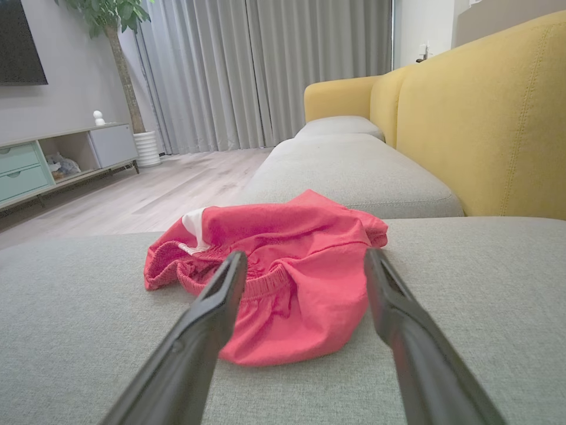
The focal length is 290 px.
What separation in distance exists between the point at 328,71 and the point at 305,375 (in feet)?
12.225

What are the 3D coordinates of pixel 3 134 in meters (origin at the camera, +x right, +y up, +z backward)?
(-2.010, 0.558, -2.184)

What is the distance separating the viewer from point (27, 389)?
0.733 feet

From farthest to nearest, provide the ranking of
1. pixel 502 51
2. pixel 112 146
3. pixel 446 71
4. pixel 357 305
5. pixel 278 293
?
pixel 112 146 → pixel 446 71 → pixel 502 51 → pixel 278 293 → pixel 357 305

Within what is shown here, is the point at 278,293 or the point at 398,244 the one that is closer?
the point at 278,293

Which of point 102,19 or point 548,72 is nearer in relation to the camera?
point 548,72

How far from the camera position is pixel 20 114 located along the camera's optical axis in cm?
231.0

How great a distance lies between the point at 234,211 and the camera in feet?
0.974

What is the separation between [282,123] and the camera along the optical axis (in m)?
3.725

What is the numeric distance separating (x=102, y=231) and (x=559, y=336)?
1.873 m

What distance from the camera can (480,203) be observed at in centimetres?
61.2

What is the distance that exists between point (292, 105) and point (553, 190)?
3.395 metres

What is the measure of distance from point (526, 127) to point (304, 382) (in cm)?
58.7

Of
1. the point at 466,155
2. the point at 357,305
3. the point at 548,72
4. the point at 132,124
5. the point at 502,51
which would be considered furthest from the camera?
the point at 132,124

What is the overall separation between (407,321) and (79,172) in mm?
3050

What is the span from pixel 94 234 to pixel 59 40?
214.8 centimetres

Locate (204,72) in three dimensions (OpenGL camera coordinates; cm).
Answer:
(-92.8, 166.9, -366.9)

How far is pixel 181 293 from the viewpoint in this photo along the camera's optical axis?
0.310m

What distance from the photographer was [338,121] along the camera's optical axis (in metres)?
2.301

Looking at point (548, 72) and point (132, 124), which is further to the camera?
point (132, 124)

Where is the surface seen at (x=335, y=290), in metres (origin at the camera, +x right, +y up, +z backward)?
(0.042, -0.062, -0.226)

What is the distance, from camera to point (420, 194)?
0.651 metres

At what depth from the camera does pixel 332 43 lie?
335.3 centimetres
